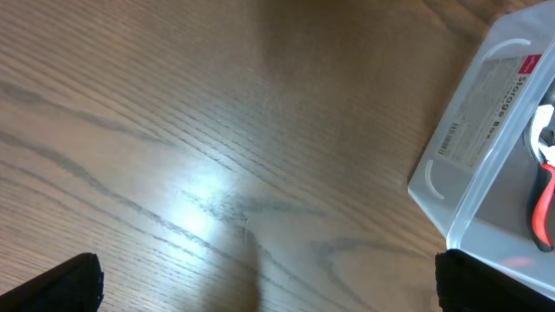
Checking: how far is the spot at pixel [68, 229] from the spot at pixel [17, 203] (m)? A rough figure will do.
0.05 metres
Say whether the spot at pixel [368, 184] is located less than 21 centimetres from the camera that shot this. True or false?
false
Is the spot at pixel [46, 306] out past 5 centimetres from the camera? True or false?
true
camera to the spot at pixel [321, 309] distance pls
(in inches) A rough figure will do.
13 inches
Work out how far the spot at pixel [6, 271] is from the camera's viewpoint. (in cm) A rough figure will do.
30 centimetres
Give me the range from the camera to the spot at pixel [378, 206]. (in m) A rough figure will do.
0.29 metres
